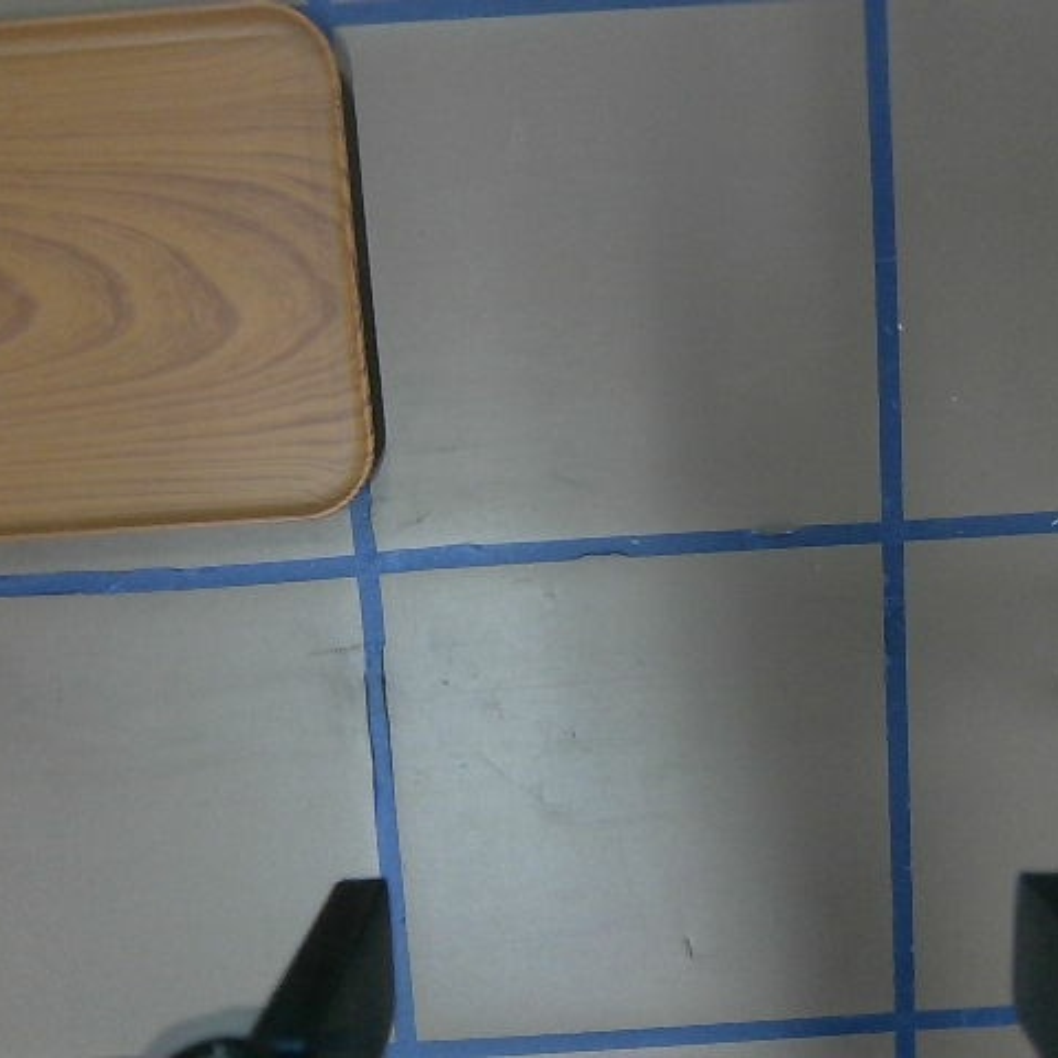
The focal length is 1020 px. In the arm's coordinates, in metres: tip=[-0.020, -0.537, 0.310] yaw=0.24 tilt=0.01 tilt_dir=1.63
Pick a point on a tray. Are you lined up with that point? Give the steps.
Tray: pixel (137, 340)
Going straight down, the gripper lands at: (643, 592)
Gap right in the image ≈ -0.224 m
Gap up in the image ≈ 0.116 m
Image right, in the arm's axes = (cos(yaw), sin(yaw)) = (cos(0.24), sin(0.24)) = (0.971, 0.238)
Image up, in the arm's axes = (-sin(yaw), cos(yaw)) = (-0.238, 0.971)
Move = gap right × image right + gap up × image up = -0.224 × (0.971, 0.238) + 0.116 × (-0.238, 0.971) = (-0.245, 0.059) m
Target = tip + move = (-0.020, -0.537) + (-0.245, 0.059) = (-0.265, -0.478) m
Distance to move = √((-0.245)² + 0.059²) = 0.252 m
Lined up (within 0.02 m)? 0.252 ≥ 0.02, so no
